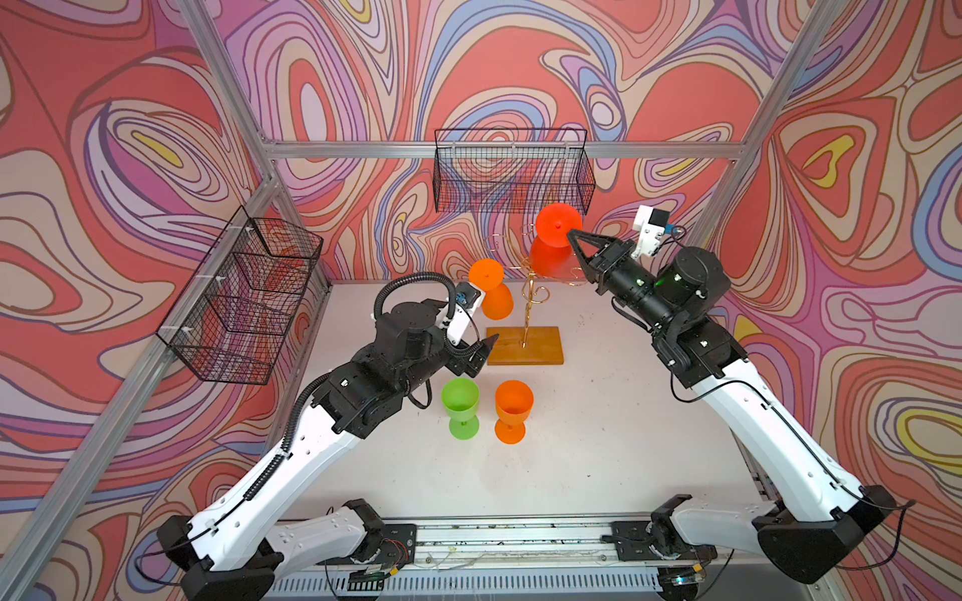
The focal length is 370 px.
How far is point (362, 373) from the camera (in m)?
0.46
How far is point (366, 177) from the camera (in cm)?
100.1
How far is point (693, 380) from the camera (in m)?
0.48
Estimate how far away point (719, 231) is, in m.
1.07
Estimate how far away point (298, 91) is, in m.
0.84
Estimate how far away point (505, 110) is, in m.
0.89
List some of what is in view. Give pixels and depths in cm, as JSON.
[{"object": "green wine glass", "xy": [462, 394], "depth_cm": 83.7}]
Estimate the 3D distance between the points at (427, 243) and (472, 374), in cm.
68.5
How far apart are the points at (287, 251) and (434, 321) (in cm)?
77.1
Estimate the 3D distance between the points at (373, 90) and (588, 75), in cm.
49.7
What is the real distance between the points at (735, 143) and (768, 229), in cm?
24.4
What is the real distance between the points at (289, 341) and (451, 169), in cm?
67.2
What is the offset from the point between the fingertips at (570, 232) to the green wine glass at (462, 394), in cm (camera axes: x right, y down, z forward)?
-19.0, 31.4, 24.2
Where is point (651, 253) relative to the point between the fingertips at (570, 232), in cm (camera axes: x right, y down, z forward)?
11.2, 4.1, -4.2
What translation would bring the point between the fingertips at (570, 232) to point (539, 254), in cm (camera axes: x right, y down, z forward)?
-3.1, 1.4, 13.0
